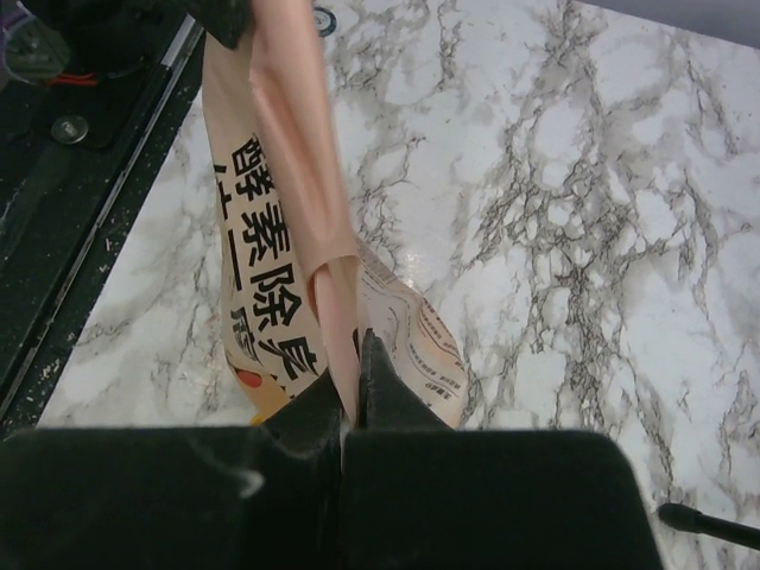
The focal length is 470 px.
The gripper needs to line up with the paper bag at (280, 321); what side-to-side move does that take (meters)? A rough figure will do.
left by 0.03 m

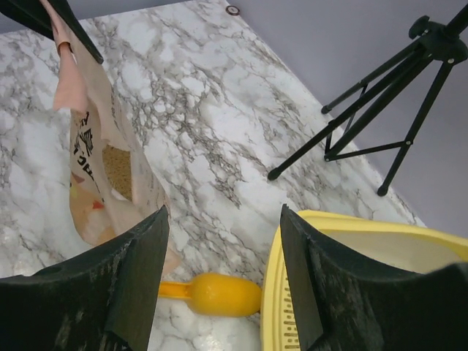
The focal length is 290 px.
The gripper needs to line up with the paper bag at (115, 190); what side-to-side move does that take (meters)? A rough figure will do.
left by 0.10 m

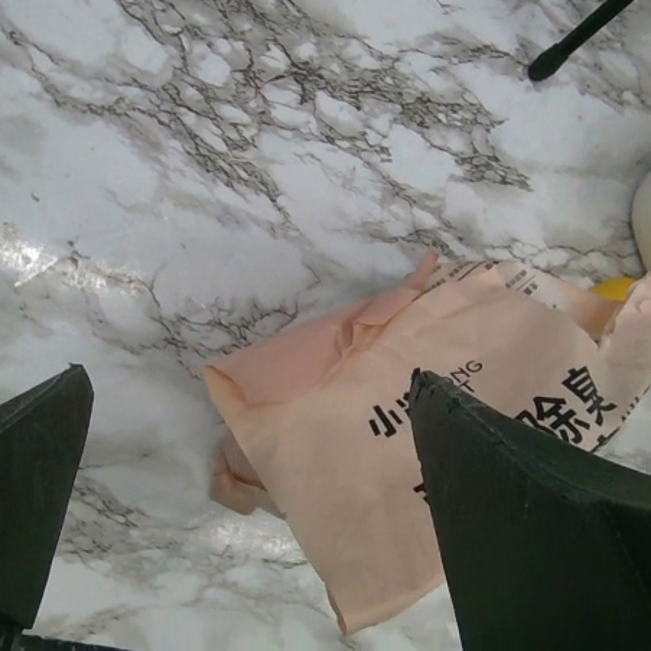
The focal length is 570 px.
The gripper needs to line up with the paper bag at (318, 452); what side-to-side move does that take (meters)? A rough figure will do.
right by 0.02 m

